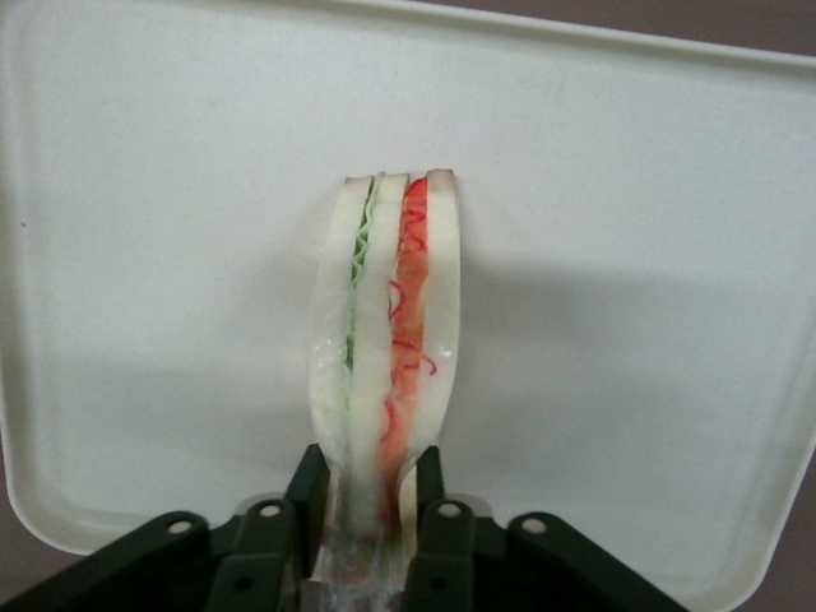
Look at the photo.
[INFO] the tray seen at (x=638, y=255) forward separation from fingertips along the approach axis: 6.5cm
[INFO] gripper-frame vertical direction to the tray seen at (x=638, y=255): up
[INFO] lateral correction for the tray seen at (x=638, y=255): right
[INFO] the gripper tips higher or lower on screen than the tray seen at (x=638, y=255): lower
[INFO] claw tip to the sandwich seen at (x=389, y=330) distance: 4.9cm
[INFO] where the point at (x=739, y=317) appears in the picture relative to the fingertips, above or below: above
